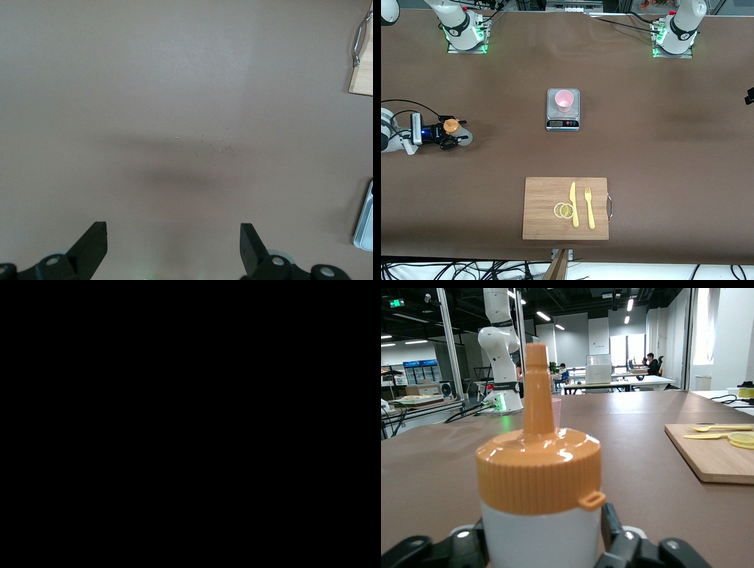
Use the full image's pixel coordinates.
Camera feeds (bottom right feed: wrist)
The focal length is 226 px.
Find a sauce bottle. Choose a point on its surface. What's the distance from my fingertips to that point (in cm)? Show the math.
Where the fingertips would meet: pixel (554, 511), depth ≈ 16.4 cm
Sauce bottle: pixel (539, 487), depth ≈ 8.7 cm
Forward = object depth - fingertip depth = 8.7 - 16.4 = -7.7 cm
Right of the fingertips ≈ -0.1 cm
Down from the fingertips ≈ -3.7 cm
Straight-line distance = √(forward² + right² + down²) = √((-7.7)² + (-0.1)² + (-3.7)²) = 8.5 cm
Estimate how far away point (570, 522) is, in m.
0.094
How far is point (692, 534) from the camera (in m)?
0.255
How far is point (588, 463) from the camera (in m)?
0.096
